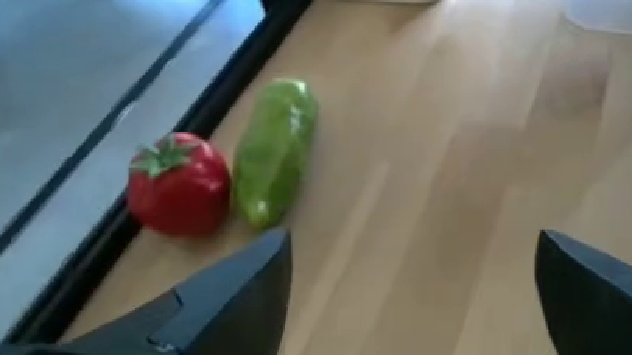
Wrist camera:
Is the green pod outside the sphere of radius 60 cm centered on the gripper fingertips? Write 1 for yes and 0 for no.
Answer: 0
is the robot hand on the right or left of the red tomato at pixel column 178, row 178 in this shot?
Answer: right
